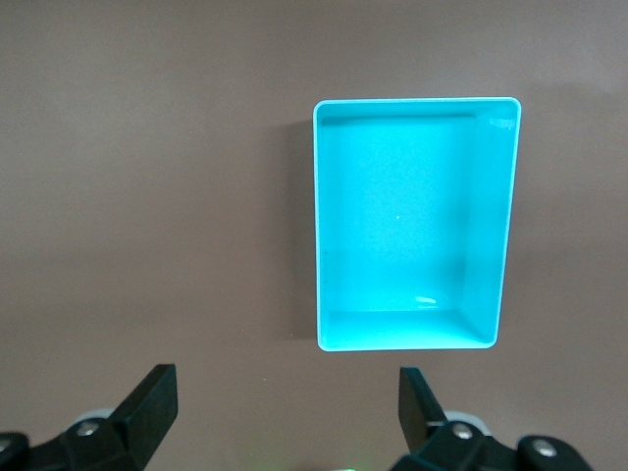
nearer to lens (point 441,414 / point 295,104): Point 441,414
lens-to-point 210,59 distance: 0.517 m
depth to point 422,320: 0.567 m
